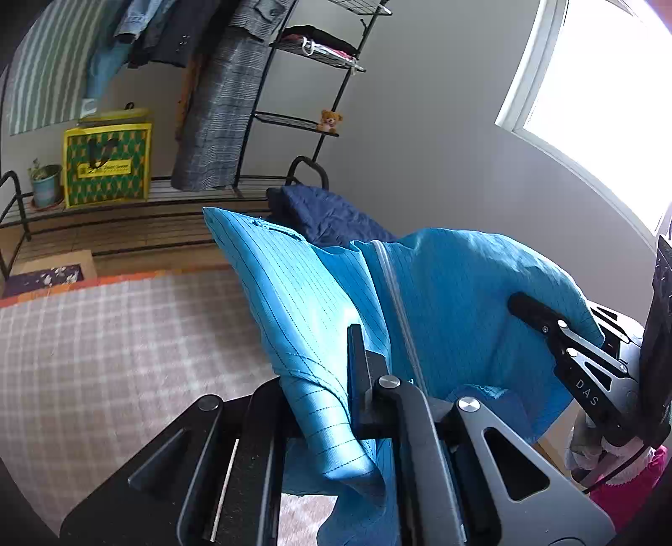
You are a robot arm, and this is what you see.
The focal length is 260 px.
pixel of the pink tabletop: Not visible
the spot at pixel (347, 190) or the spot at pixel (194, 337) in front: The spot at pixel (194, 337)
